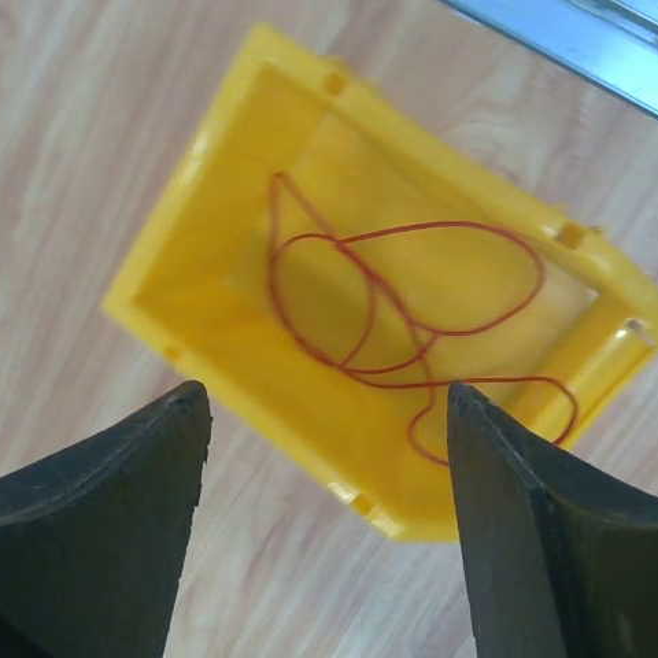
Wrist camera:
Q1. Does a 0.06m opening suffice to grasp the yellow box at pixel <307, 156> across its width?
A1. no

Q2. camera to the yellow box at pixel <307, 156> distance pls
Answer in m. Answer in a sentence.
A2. The camera is separated from the yellow box at pixel <307, 156> by 0.270m.

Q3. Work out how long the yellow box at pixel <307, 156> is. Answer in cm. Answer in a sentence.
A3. Measured along its longest side, the yellow box at pixel <307, 156> is about 16.9cm.

